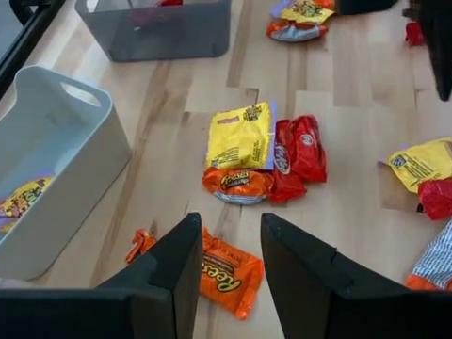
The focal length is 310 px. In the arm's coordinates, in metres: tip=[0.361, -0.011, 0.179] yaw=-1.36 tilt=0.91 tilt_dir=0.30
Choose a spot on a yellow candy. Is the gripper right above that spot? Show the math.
Yellow candy: at (432, 160)
Where the gripper would land: (239, 304)
Offset right in the image ≈ 0.187 m
Offset up in the image ≈ 0.119 m
Image right, in the arm's axes = (cos(yaw), sin(yaw)) = (cos(-1.36), sin(-1.36)) = (0.209, -0.978)
Image up, in the arm's axes = (-sin(yaw), cos(yaw)) = (0.978, 0.209)
Move = offset right × image right + offset up × image up = 0.187 × (0.209, -0.978) + 0.119 × (0.978, 0.209) = (0.155, -0.158) m
Target = tip + move = (0.361, -0.011) + (0.155, -0.158) = (0.516, -0.169) m
Length of the move = √(0.155² + (-0.158)²) = 0.221 m
Lined up (within 0.02 m)? 0.221 ≥ 0.02, so no
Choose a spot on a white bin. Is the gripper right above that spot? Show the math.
White bin: at (57, 136)
Where the gripper would land: (239, 304)
Offset right in the image ≈ -0.214 m
Offset up in the image ≈ 0.198 m
Image right, in the arm's axes = (cos(yaw), sin(yaw)) = (cos(-1.36), sin(-1.36)) = (0.209, -0.978)
Image up, in the arm's axes = (-sin(yaw), cos(yaw)) = (0.978, 0.209)
Move = offset right × image right + offset up × image up = -0.214 × (0.209, -0.978) + 0.198 × (0.978, 0.209) = (0.149, 0.251) m
Target = tip + move = (0.361, -0.011) + (0.149, 0.251) = (0.510, 0.240) m
Length of the move = √(0.149² + 0.251²) = 0.292 m
Lined up (within 0.02 m)? 0.292 ≥ 0.02, so no
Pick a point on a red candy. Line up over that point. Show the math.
Red candy: at (288, 187)
Where the gripper would land: (239, 304)
Offset right in the image ≈ 0.054 m
Offset up in the image ≈ 0.102 m
Image right, in the arm's axes = (cos(yaw), sin(yaw)) = (cos(-1.36), sin(-1.36)) = (0.209, -0.978)
Image up, in the arm's axes = (-sin(yaw), cos(yaw)) = (0.978, 0.209)
Move = offset right × image right + offset up × image up = 0.054 × (0.209, -0.978) + 0.102 × (0.978, 0.209) = (0.111, -0.031) m
Target = tip + move = (0.361, -0.011) + (0.111, -0.031) = (0.472, -0.042) m
Length of the move = √(0.111² + (-0.031)²) = 0.115 m
Lined up to begin with (within 0.02 m)? 0.115 ≥ 0.02, so no
